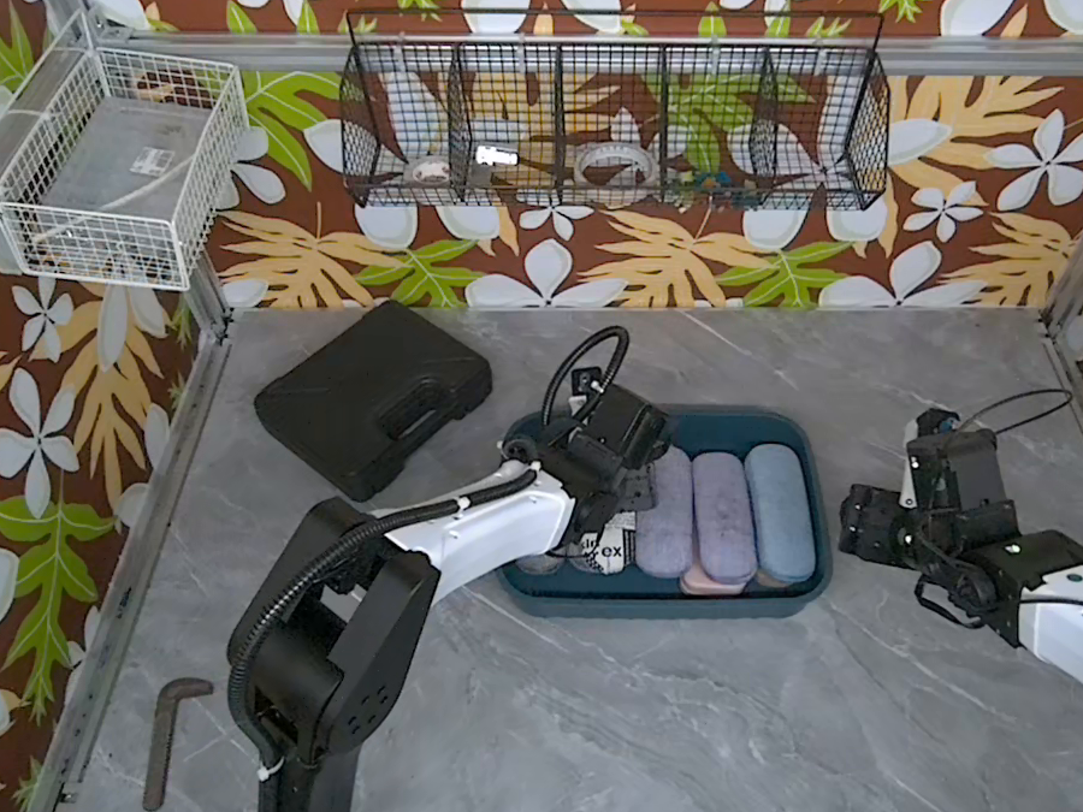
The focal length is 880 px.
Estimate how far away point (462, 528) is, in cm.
58.8
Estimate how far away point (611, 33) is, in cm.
95.0
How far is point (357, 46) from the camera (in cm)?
92.1
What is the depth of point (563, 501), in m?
0.670
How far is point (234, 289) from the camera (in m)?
1.233
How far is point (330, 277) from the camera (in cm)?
123.1
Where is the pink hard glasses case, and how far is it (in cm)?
(697, 581), 93.5 cm
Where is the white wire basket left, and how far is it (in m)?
(111, 165), 0.864 m
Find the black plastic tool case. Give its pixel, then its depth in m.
(372, 391), 1.070 m
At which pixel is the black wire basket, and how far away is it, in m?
(460, 107), 0.978 m
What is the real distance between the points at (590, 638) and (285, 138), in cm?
68.0
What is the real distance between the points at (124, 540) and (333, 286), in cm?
42.4
